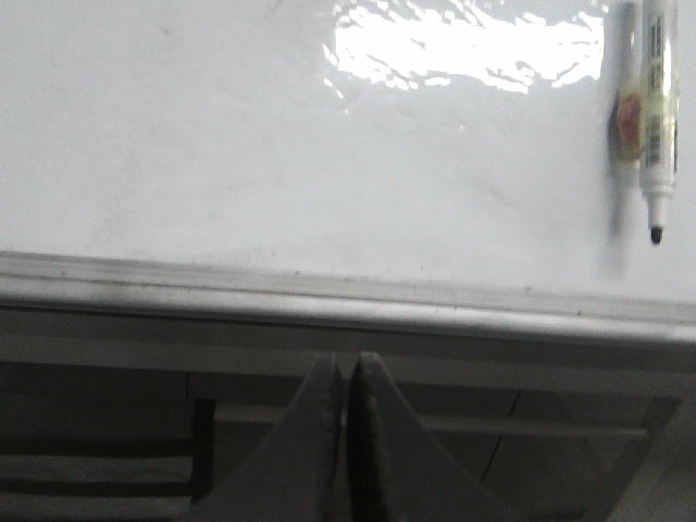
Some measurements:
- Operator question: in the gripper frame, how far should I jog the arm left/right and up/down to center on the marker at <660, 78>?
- Move 0.145 meters right and 0.054 meters up.
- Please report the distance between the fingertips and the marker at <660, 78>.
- My estimate: 0.221 meters.
